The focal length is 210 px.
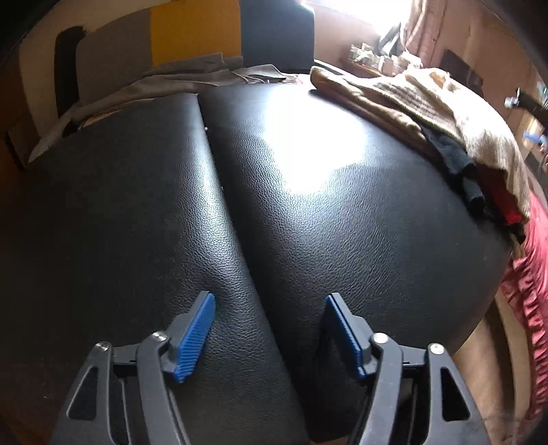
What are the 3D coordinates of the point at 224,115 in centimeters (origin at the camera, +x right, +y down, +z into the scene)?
(-6.5, -18.1, 27.2)

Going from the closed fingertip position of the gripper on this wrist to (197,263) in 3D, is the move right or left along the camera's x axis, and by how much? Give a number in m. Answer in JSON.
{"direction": "left", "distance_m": 0.052}

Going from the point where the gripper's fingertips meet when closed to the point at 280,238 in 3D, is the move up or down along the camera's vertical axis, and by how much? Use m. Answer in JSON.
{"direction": "up", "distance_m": 0.034}

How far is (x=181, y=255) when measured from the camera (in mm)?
152

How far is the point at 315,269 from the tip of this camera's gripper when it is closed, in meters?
0.04

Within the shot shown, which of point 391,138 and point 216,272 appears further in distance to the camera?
point 391,138

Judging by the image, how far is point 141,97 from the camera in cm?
49.6

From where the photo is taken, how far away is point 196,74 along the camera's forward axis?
22.59 inches

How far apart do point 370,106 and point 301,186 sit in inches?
11.46

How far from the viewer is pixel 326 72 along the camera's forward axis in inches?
14.04

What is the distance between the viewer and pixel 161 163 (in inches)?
8.19

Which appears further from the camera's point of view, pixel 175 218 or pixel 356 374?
pixel 175 218

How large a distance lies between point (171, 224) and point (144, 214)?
3.3 cm

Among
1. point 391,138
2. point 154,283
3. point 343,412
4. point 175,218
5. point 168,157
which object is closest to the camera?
point 343,412

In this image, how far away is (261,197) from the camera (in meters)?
0.19

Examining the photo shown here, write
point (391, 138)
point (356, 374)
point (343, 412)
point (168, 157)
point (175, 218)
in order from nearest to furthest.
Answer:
1. point (356, 374)
2. point (343, 412)
3. point (175, 218)
4. point (168, 157)
5. point (391, 138)

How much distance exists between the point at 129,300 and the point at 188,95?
1.279 ft

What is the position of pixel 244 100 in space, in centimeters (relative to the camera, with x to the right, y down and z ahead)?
(-4.2, -23.8, 30.9)

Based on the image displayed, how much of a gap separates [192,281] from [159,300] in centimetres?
2.9

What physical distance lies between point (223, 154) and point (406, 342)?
0.26 meters

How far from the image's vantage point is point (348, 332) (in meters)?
0.08

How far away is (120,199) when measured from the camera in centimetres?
17.8

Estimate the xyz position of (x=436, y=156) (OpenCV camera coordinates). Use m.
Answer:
(0.300, -0.146, 0.270)

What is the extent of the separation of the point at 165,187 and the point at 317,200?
0.15 meters

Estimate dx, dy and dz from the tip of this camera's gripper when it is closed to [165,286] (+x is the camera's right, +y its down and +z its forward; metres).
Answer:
(-0.074, 0.000, 0.007)

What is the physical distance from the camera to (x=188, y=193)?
186mm
